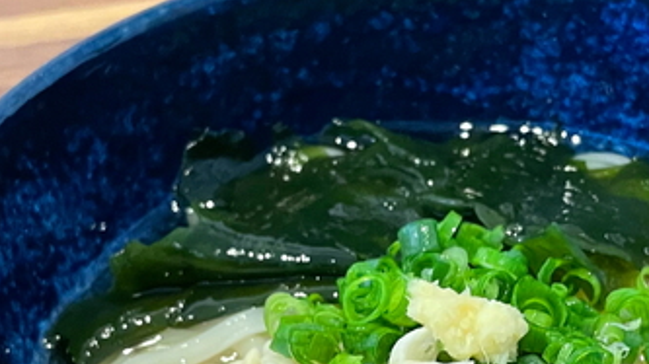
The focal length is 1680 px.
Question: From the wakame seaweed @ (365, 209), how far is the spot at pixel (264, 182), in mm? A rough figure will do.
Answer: ~22 mm

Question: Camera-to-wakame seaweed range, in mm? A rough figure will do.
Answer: ~321 mm

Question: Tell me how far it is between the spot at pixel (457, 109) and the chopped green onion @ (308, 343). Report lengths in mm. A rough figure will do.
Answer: ~82 mm

